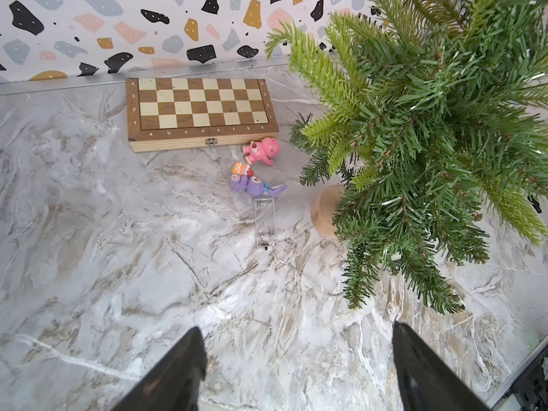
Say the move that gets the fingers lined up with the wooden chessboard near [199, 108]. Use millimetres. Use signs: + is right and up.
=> [-175, 18]
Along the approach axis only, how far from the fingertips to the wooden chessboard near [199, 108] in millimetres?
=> 388
